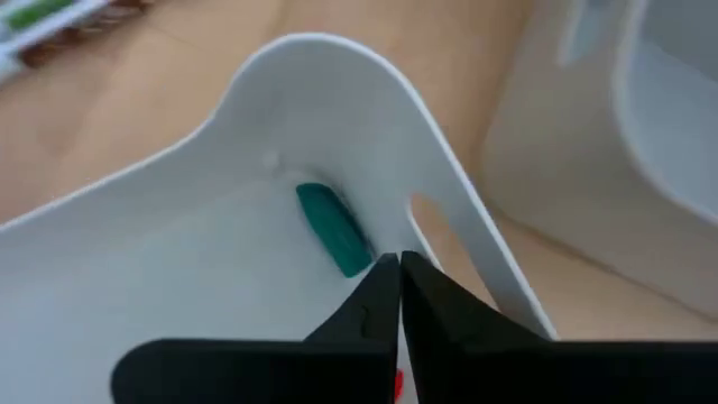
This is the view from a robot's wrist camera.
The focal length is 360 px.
The range from the camera to the surface at column 444, row 244 is 161 millimetres.
Out of the surface at column 332, row 275 and the surface at column 505, row 42, closest to the camera is the surface at column 332, row 275.
When the surface at column 500, row 102 and the surface at column 233, row 163 are compared by camera distance, the farther is the surface at column 500, row 102.
The 3D distance between the green marker seen at column 333, row 229 and the surface at column 444, row 244 comes to 53 millimetres.
The direct distance between the surface at column 304, row 303 and the surface at column 500, row 102 works out to 126 millimetres.
From the lens, the green marker seen at column 333, row 229 is about 140 millimetres away.
